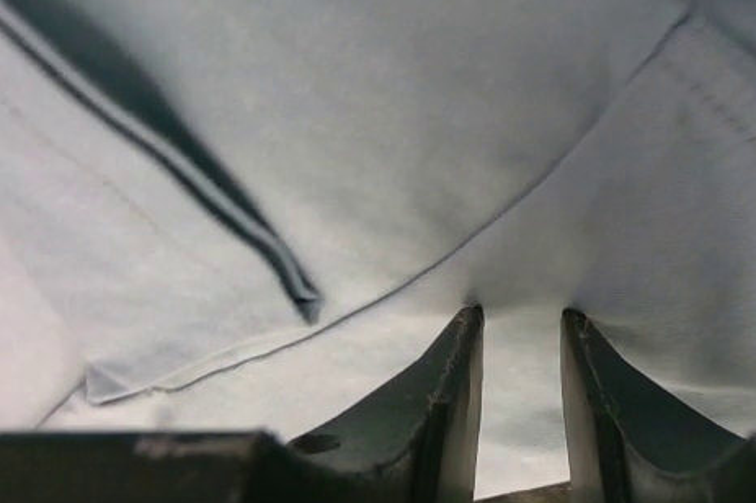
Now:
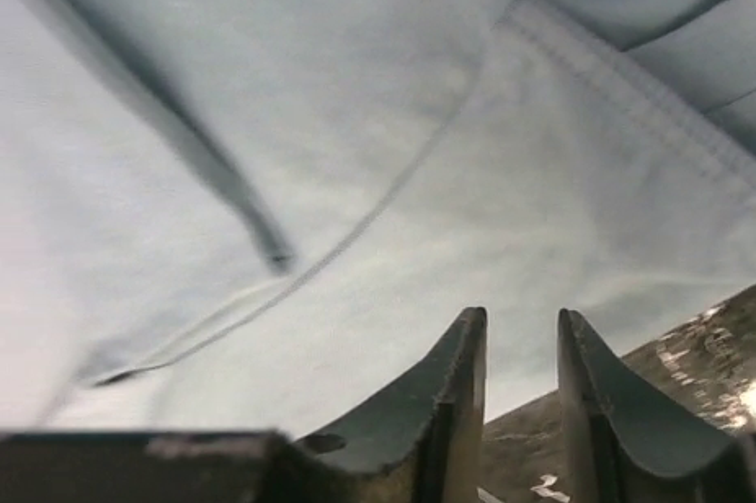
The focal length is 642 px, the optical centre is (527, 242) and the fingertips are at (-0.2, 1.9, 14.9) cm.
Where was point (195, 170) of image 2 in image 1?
[195, 199]
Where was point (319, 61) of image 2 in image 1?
[369, 78]
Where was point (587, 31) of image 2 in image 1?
out of view
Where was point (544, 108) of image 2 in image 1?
[683, 167]
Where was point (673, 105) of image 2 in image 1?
out of view
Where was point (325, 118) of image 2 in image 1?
[373, 151]
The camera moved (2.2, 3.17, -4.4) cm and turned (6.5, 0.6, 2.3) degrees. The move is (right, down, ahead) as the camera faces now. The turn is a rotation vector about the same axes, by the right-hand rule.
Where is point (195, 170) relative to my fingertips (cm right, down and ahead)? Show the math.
Match in image 1: (195, 199)
Lens distortion: small
With the camera's turn undone = (195, 199) rotated by (-6.5, -0.6, -2.3) degrees = (186, 285)
Shift in y = 285 − 170 = 115 px
Pixels from centre = 285 − 242 = 43 px
Depth = (focal length × move down − pixels from centre × move ahead) ÷ shift = (642 × 3.17 − 43 × (-4.4)) ÷ 115 = (2035.14 − (-189.2)) ÷ 115 = 2224.34 ÷ 115 = 19.3 cm
Right of the camera ≈ -10.1 cm
Down from the camera ≈ -2.2 cm
From the fingertips = (right, down, depth) − fingertips = (-10.1, -2.2, 19.3) − (-0.2, 1.9, 14.9) = (-9.9, -4.1, 4.4) cm
Would the fingertips close on that exact spot? no
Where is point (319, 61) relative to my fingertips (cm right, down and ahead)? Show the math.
Match in image 1: (369, 78)
Lens distortion: small
With the camera's turn undone = (369, 78) rotated by (-6.5, -0.6, -2.3) degrees = (360, 160)
Shift in y = 160 − 61 = 99 px
Pixels from centre = 160 − 242 = -82 px
Depth = (focal length × move down − pixels from centre × move ahead) ÷ shift = (642 × 3.17 − (-82) × (-4.4)) ÷ 99 = (2035.14 − 360.8) ÷ 99 = 1674.34 ÷ 99 = 16.9 cm
Right of the camera = (x − centre x) × depth ÷ focal length = (319 − 527) × 16.9 ÷ 642 = -5.5 cm
Down from the camera = (y − centre y) × depth ÷ focal length = (61 − 242) × 16.9 ÷ 642 = -4.8 cm
From the fingertips = (right, down, depth) − fingertips = (-5.5, -4.8, 16.9) − (-0.2, 1.9, 14.9) = (-5.3, -6.7, 2.0) cm
Would the fingertips close on that exact spot? no
